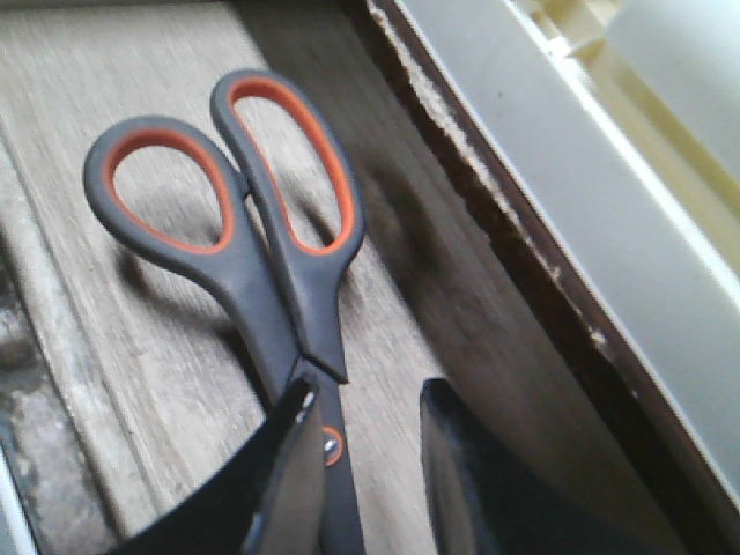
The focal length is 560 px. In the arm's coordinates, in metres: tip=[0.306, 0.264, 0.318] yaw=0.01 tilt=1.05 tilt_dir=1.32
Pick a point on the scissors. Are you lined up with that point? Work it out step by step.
Scissors: at (275, 294)
Spot straight below the gripper: (281, 504)
Gap right in the image ≈ -0.017 m
Gap up in the image ≈ 0.047 m
Image right, in the arm's axes = (cos(yaw), sin(yaw)) = (cos(0.01), sin(0.01)) = (1.000, 0.010)
Image up, in the arm's axes = (-sin(yaw), cos(yaw)) = (-0.010, 1.000)
Move = gap right × image right + gap up × image up = -0.017 × (1.000, 0.010) + 0.047 × (-0.010, 1.000) = (-0.017, 0.047) m
Target = tip + move = (0.306, 0.264) + (-0.017, 0.047) = (0.289, 0.311) m
Distance to move = √((-0.017)² + 0.047²) = 0.050 m
Lined up (within 0.02 m)? 0.050 ≥ 0.02, so no
